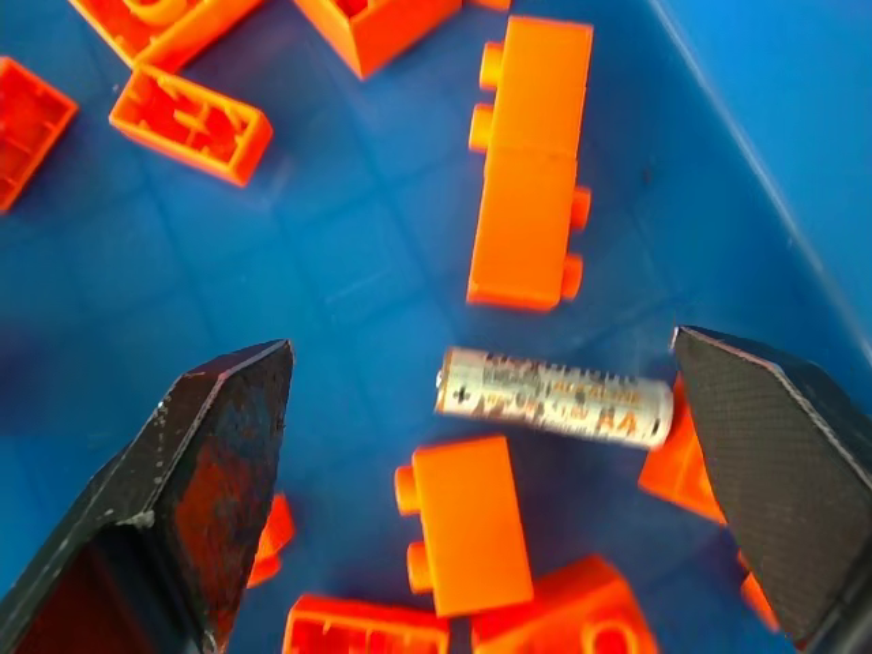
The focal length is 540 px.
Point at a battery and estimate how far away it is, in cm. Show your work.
Location: (555, 397)
Endpoints: (436, 377), (673, 418)
Size in pixels = √((673 - 436)² + (418 - 377)²) = 241 px
True size ≈ 4.7 cm
Depth = focal length · true size / size in pixels = 540 · 4.7 / 241 = 10.5 cm
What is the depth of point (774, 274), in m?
0.122
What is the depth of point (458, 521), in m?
0.100
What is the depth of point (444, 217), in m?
0.122
